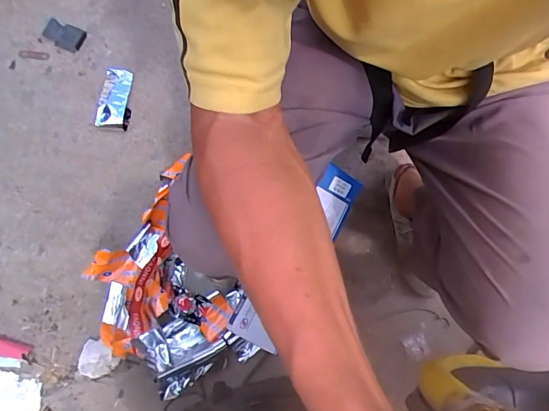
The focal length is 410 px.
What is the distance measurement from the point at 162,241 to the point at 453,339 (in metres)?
0.606

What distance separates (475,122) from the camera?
53.0cm

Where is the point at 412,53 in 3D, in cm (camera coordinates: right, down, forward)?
(13.4, -14.7, 40.0)

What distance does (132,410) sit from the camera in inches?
30.21

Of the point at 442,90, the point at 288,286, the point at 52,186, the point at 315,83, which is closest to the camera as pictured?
the point at 288,286

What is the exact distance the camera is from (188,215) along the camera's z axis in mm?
373

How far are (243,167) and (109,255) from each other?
547 mm

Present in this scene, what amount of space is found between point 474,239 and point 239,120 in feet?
1.058

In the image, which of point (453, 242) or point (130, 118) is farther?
point (130, 118)

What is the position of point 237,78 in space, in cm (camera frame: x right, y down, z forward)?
(-2.6, -9.0, 29.2)

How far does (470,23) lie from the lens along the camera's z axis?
35.2 cm

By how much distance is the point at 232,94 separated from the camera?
0.298 meters

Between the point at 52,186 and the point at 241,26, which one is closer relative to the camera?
the point at 241,26

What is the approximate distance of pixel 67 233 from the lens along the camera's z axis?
0.833 metres

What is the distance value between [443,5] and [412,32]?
0.052 m

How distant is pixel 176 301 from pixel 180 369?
121 mm

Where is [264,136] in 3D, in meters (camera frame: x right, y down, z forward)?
(-0.007, -0.051, 0.308)

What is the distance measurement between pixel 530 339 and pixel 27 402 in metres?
0.816

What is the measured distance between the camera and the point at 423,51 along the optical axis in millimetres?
395

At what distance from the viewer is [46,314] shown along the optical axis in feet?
2.624

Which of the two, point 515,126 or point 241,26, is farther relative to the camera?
point 515,126

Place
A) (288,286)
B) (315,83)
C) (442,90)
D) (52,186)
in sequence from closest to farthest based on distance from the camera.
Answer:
(288,286)
(315,83)
(442,90)
(52,186)

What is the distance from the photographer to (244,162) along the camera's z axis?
0.942ft
